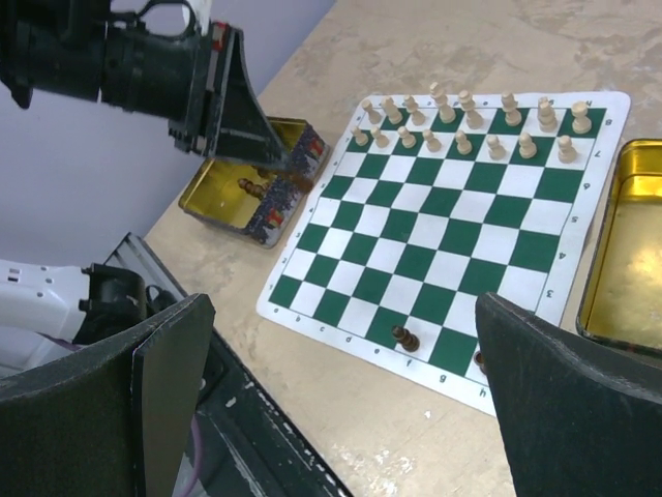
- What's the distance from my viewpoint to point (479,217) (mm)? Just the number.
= 449
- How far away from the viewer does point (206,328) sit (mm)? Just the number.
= 145
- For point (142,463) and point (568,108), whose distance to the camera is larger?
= point (568,108)
